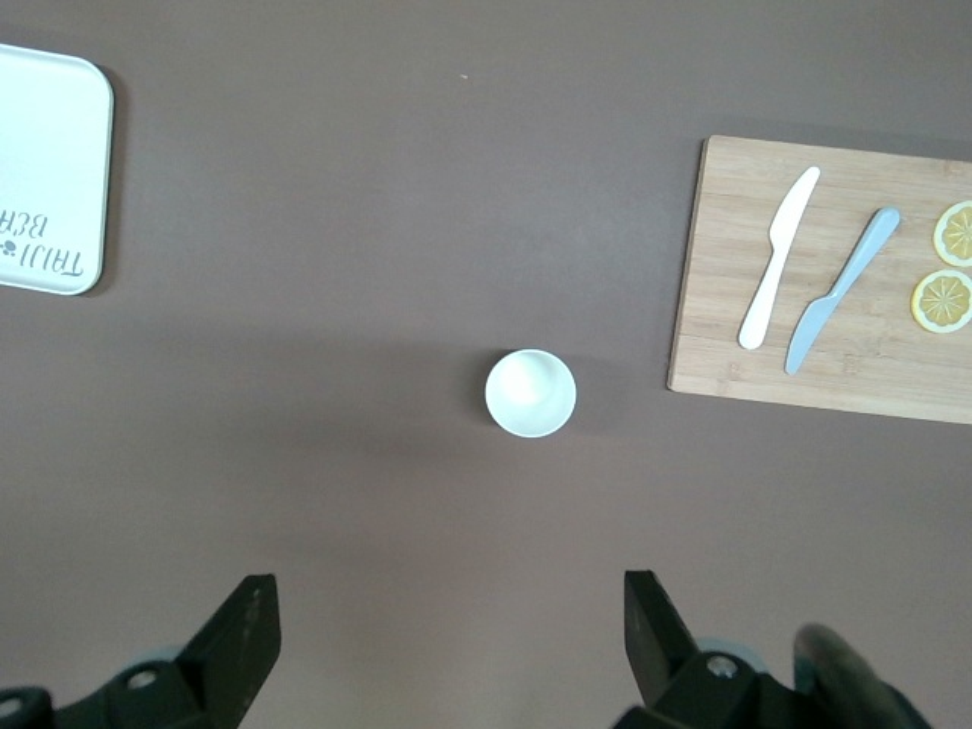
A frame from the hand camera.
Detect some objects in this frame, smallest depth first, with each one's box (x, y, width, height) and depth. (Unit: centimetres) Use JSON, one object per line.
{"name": "light blue knife", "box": [785, 207, 116, 168], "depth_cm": 53.7}
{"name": "white knife", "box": [738, 166, 82, 183], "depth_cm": 54.0}
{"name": "lemon slice", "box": [911, 269, 61, 65], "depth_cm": 55.0}
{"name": "white tray", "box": [0, 44, 112, 251], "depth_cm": 55.3}
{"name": "wooden cutting board", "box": [668, 137, 304, 287], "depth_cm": 55.8}
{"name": "small white cup", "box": [484, 349, 93, 88], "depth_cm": 56.7}

